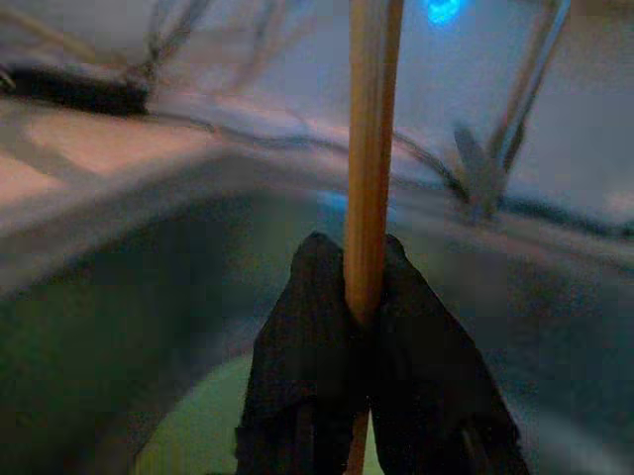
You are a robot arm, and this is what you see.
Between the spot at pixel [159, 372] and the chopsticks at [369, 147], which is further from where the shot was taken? the spot at pixel [159, 372]
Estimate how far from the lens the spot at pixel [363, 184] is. 6.7 cm
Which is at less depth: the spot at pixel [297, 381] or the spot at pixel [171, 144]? the spot at pixel [297, 381]
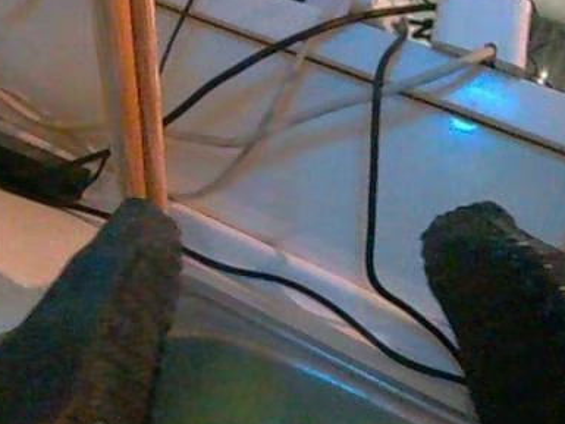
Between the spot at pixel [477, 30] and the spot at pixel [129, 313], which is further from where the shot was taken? the spot at pixel [477, 30]
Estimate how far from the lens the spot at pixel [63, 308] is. 6.8 cm
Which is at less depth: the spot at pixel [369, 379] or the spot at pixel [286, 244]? the spot at pixel [369, 379]
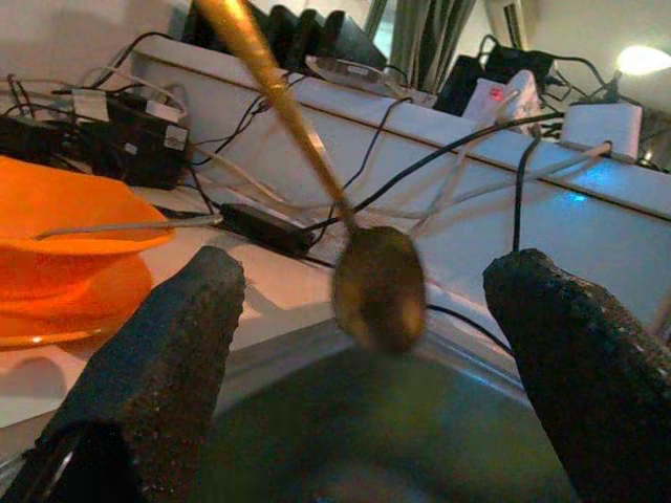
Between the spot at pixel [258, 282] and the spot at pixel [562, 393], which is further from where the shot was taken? the spot at pixel [258, 282]
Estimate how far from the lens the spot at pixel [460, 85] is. 55.5 cm
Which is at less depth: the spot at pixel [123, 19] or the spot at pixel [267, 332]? the spot at pixel [267, 332]
